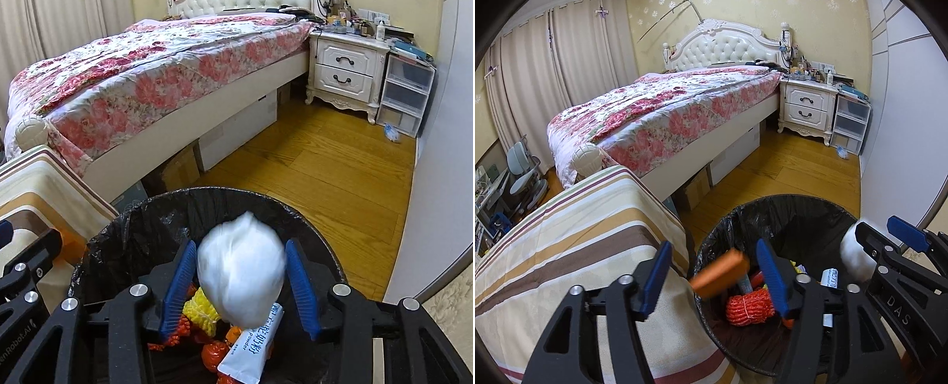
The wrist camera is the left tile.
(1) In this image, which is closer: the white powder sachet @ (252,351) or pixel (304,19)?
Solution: the white powder sachet @ (252,351)
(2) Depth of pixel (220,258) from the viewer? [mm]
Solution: 104 millimetres
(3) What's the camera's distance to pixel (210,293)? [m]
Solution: 0.102 metres
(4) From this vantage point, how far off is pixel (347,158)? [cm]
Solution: 119.2 centimetres
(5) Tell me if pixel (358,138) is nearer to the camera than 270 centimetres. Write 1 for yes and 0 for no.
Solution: 1
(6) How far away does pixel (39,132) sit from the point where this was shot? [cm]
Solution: 41.7 centimetres
